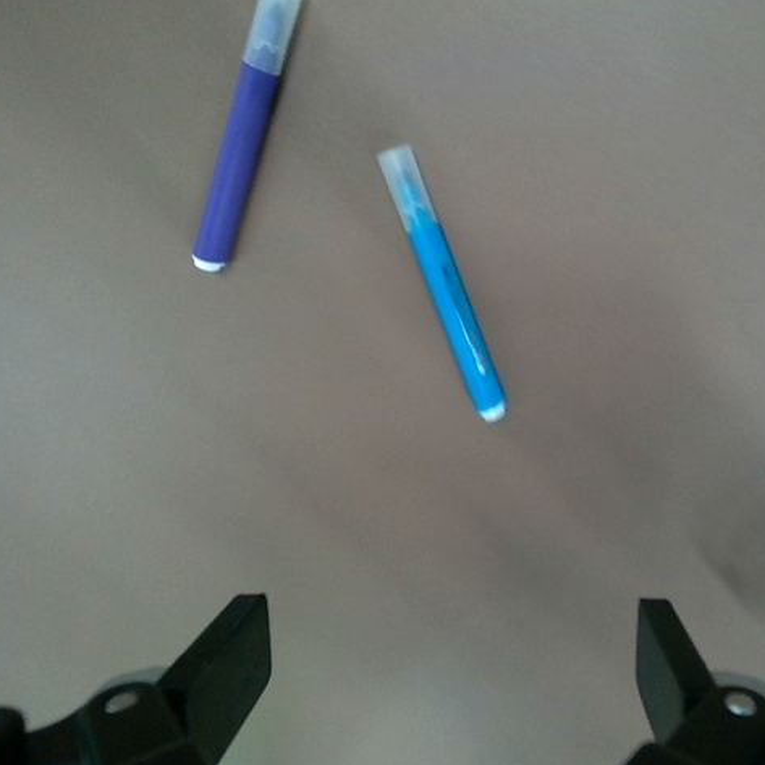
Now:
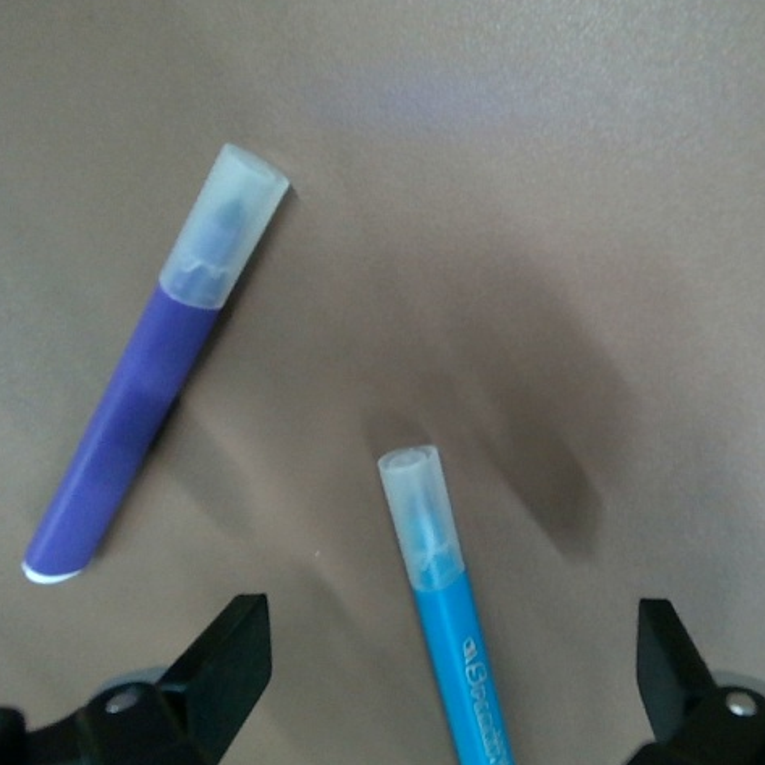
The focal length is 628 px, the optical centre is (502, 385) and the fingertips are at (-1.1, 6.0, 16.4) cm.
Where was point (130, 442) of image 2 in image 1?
[242, 166]
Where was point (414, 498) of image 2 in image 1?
[399, 176]
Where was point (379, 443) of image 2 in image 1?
[377, 149]
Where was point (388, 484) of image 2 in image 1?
[383, 167]
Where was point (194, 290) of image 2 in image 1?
[263, 61]
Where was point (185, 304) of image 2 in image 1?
[259, 70]
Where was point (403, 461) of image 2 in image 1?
[390, 152]
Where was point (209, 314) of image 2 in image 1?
[273, 78]
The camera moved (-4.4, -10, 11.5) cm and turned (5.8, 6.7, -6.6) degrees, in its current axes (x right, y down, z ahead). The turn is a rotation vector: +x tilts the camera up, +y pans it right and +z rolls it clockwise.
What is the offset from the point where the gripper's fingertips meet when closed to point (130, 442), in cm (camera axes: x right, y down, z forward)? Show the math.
In image 1: (242, 166)
Lens distortion: small
Without the rotation = (242, 166) rotated by (-5.8, -6.7, 6.6) degrees = (186, 192)
Disparity in y = 192 − 442 = -250 px
Pixels from centre = 192 − 385 = -193 px
Depth = (focal length × move down − pixels from centre × move ahead) ÷ disparity = (628 × (-10) − (-193) × 11.5) ÷ (-250) = (-6280 − (-2219.5)) ÷ (-250) = -4060.5 ÷ (-250) = 16.2 cm
Right of the camera = (x − centre x) × depth ÷ focal length = (130 − 502) × 16.2 ÷ 628 = -9.6 cm
Down from the camera = (y − centre y) × depth ÷ focal length = (442 − 385) × 16.2 ÷ 628 = 1.5 cm
Offset = (right, down, depth) − fingertips = (-9.6, 1.5, 16.2) − (-1.1, 6.0, 16.4) = (-8.5, -4.5, -0.2) cm
Between the fingers? no
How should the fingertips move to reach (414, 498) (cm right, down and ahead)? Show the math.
In image 1: (399, 176)
Lens distortion: small
Without the rotation = (399, 176) rotated by (-5.8, -6.7, 6.6) degrees = (347, 226)
Disparity in y = 226 − 498 = -272 px
Pixels from centre = 226 − 385 = -159 px
Depth = (focal length × move down − pixels from centre × move ahead) ÷ disparity = (628 × (-10) − (-159) × 11.5) ÷ (-272) = (-6280 − (-1828.5)) ÷ (-272) = -4451.5 ÷ (-272) = 16.4 cm
Right of the camera = (x − centre x) × depth ÷ focal length = (414 − 502) × 16.4 ÷ 628 = -2.3 cm
Down from the camera = (y − centre y) × depth ÷ focal length = (498 − 385) × 16.4 ÷ 628 = 3.0 cm
Offset = (right, down, depth) − fingertips = (-2.3, 3.0, 16.4) − (-1.1, 6.0, 16.4) = (-1.2, -3.0, 0.0) cm
Between the fingers? no
